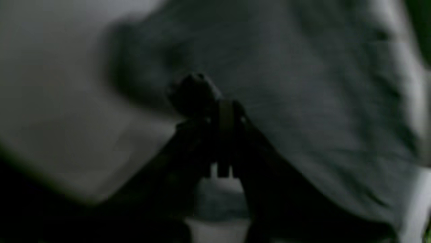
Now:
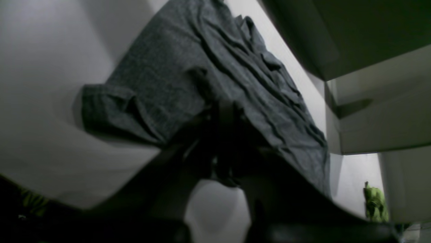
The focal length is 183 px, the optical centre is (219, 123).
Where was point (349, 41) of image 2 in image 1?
out of view
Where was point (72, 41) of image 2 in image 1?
out of view
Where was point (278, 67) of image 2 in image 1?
[383, 38]
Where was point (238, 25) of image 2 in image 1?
out of view
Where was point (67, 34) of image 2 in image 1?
out of view
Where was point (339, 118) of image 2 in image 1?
out of view
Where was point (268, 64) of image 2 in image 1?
[370, 31]
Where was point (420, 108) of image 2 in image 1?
out of view
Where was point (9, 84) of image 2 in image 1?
out of view
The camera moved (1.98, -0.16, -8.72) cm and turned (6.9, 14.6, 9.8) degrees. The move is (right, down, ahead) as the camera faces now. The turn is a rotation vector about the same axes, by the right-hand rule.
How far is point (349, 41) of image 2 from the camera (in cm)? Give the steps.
In image 1: out of view, so can't triangulate
Depth by eye ≈ 66.7 cm
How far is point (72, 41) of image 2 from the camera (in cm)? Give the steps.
In image 1: out of view, so can't triangulate
Depth by eye ≈ 20.7 cm
